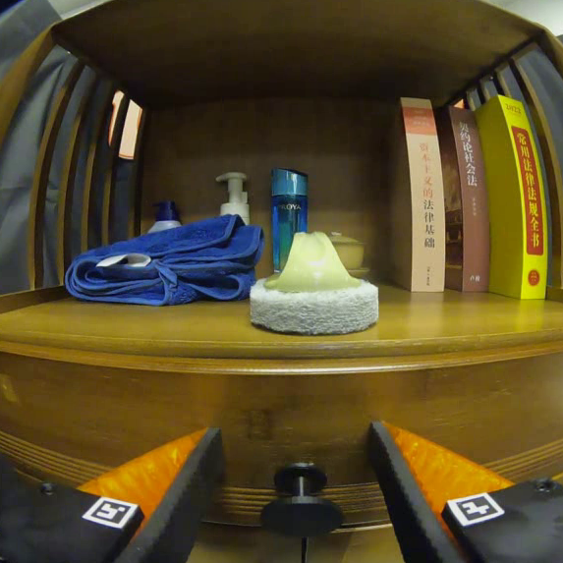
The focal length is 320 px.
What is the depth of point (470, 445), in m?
0.150
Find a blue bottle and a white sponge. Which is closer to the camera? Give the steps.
Blue bottle: pixel (287, 178), depth ≈ 42.3 cm
White sponge: pixel (317, 310), depth ≈ 17.0 cm
Depths: 17.0 < 42.3
Answer: white sponge
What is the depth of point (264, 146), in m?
0.486
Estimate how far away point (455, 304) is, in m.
0.259
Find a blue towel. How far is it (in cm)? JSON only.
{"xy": [203, 252], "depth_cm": 28.0}
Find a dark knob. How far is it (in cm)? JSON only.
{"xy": [300, 515], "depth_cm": 10.7}
